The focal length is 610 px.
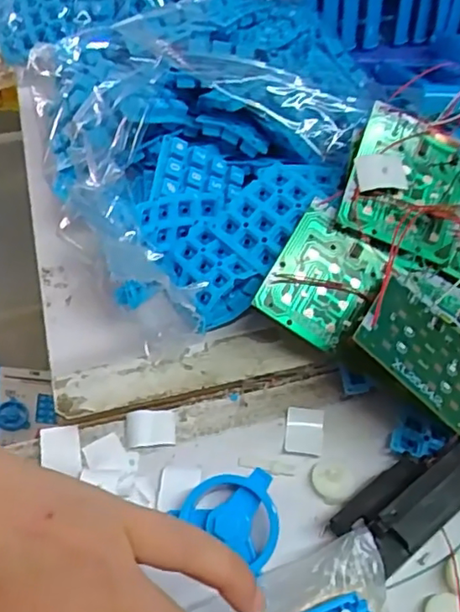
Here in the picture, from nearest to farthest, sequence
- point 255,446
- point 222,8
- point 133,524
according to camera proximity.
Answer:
point 133,524
point 255,446
point 222,8

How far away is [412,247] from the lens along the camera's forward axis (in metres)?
0.346

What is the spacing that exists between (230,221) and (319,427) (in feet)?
0.419

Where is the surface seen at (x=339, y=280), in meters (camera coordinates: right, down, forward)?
(0.061, -0.014, 0.338)

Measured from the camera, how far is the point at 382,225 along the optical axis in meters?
0.342

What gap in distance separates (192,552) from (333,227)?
200mm

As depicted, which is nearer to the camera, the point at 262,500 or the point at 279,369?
the point at 262,500

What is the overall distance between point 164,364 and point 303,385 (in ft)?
0.270

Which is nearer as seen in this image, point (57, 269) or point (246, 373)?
point (246, 373)

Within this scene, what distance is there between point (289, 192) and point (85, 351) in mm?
150

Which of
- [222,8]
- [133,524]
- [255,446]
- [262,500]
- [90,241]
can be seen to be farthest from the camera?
[222,8]

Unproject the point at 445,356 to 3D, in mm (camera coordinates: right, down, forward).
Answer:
(110, 26, 309)

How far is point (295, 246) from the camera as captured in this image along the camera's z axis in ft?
1.103

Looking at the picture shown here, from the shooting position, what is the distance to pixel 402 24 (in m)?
0.524

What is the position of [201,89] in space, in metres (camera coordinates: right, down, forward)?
(-0.019, -0.140, 0.394)

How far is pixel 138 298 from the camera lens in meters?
0.361

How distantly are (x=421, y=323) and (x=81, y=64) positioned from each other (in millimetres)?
274

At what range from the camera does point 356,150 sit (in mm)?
349

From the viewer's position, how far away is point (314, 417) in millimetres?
336

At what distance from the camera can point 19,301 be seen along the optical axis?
52.11 inches

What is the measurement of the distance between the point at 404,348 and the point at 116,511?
16.0 centimetres

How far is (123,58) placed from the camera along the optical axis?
1.303 feet
